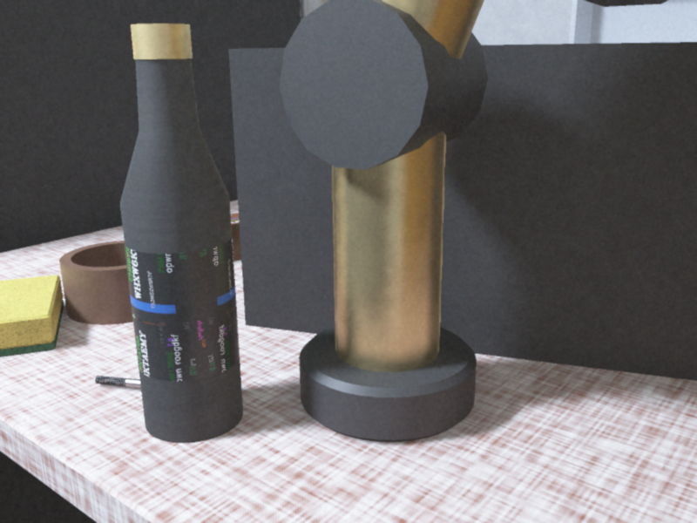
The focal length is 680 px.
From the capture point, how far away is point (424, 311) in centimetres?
39.7

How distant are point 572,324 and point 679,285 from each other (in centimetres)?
7.3

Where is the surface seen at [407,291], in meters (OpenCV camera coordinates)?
(0.034, 0.017, 0.388)

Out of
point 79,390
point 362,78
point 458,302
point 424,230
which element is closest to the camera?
point 362,78

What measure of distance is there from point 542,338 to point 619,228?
0.10m

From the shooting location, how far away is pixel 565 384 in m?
0.46

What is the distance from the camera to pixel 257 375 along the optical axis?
18.75 inches

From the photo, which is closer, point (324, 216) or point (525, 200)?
point (525, 200)

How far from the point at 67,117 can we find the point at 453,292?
0.60 m

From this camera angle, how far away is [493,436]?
39.7 centimetres

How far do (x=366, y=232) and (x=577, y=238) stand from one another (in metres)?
0.17

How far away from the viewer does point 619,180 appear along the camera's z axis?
17.33 inches

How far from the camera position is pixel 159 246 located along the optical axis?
0.36 metres

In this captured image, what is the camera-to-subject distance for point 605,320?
469mm

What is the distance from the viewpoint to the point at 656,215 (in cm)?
43.9

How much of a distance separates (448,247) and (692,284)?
0.16 meters

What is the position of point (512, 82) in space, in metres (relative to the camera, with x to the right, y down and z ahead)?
(0.108, -0.117, 0.444)

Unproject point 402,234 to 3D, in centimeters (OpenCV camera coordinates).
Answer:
(3.0, -1.5, 37.6)

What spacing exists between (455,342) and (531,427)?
0.07 meters

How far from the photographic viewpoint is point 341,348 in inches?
16.33

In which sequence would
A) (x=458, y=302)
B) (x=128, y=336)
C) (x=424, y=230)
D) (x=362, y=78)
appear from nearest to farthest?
(x=362, y=78) < (x=424, y=230) < (x=458, y=302) < (x=128, y=336)

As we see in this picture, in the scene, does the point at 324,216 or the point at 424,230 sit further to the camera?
the point at 324,216

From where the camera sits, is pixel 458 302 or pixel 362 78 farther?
pixel 458 302
